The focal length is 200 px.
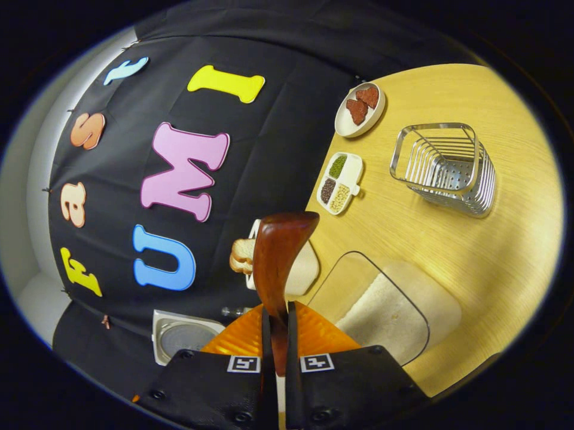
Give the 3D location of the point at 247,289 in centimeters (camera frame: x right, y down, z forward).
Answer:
(-18.2, 39.3, 81.4)

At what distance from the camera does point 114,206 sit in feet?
1.90

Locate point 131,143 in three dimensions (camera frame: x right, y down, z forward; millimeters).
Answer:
(-622, -340, 524)

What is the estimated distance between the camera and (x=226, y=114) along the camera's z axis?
22.72 inches

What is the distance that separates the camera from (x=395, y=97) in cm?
28.2

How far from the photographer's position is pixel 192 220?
0.67 meters

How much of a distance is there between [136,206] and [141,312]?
60.6 centimetres

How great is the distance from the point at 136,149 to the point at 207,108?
33.9cm

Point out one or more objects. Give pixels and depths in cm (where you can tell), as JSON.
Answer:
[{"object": "dark brown wooden spoon", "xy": [277, 251], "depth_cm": 9.5}, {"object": "pale wooden table", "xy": [491, 251]}, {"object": "shiny wire-and-steel chopstick holder", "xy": [448, 171]}]

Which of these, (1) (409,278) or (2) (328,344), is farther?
(1) (409,278)

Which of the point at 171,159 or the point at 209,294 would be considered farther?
the point at 209,294

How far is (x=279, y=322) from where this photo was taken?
11.1cm

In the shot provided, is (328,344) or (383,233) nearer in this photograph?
(328,344)

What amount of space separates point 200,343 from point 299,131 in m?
0.85

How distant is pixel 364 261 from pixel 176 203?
66.4 cm

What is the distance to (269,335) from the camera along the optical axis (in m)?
0.09

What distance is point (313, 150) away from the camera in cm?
67.0

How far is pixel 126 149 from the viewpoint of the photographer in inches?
20.71
